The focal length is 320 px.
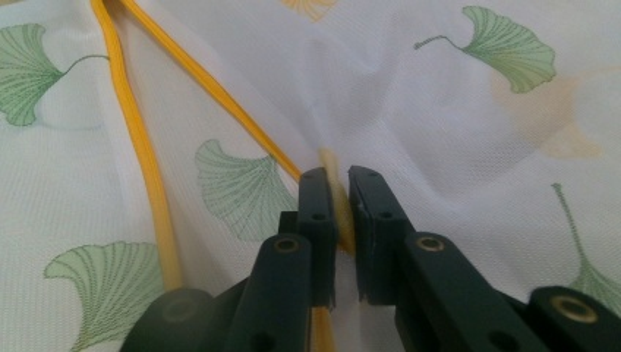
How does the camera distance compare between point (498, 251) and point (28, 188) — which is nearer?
point (498, 251)

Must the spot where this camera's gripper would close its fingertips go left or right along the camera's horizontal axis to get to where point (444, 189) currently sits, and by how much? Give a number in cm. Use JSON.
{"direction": "right", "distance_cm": 3.4}

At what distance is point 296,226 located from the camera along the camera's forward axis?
7.7 cm

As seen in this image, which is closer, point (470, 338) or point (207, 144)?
point (470, 338)

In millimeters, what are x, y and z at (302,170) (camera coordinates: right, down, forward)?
(-3, -2, 109)

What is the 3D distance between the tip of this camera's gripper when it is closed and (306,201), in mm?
30

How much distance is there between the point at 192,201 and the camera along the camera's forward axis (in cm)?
10.0

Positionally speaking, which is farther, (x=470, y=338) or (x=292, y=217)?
(x=292, y=217)

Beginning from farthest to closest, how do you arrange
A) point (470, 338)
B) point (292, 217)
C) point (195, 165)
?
point (195, 165), point (292, 217), point (470, 338)

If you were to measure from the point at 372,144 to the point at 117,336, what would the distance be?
0.105 m

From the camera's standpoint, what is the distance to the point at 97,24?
0.490 feet

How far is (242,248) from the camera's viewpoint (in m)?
0.095

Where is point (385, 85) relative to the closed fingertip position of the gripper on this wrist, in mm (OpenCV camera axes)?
(21, -42, 14)

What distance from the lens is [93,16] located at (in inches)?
6.12

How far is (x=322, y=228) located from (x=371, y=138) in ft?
0.170

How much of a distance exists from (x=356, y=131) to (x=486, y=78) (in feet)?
0.250

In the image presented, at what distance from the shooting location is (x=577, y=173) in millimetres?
121

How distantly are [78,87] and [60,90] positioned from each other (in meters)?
0.010

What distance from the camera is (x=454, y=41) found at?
6.09 inches

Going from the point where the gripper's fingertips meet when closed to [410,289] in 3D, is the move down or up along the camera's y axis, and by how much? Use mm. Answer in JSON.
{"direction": "down", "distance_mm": 18}

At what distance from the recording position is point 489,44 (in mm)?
152

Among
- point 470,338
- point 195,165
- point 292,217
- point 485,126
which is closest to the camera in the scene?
point 470,338

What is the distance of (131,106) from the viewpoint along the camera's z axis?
0.402ft

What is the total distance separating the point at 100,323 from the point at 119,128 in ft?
0.225

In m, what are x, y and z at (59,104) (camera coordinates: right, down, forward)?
(-0.111, -0.031, 0.140)

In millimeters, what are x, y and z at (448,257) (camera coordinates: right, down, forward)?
(28, 16, 64)

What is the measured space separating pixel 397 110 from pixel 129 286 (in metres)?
0.106
